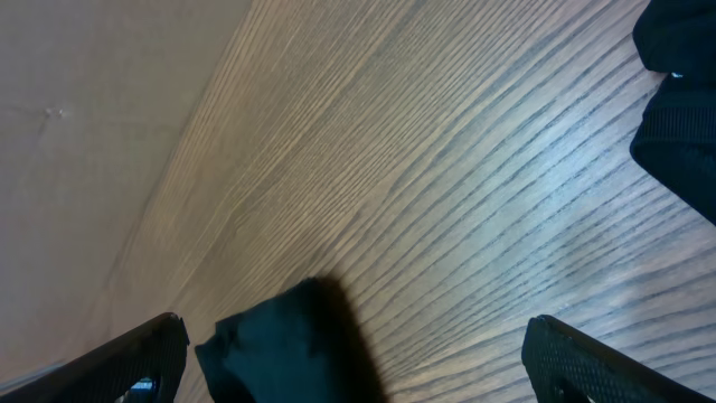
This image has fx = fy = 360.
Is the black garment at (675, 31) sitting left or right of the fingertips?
right
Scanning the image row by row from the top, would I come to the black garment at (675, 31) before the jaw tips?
yes
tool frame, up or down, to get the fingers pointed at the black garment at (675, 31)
up
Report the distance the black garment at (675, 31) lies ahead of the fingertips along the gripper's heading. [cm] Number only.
10.2
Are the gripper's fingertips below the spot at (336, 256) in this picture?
yes
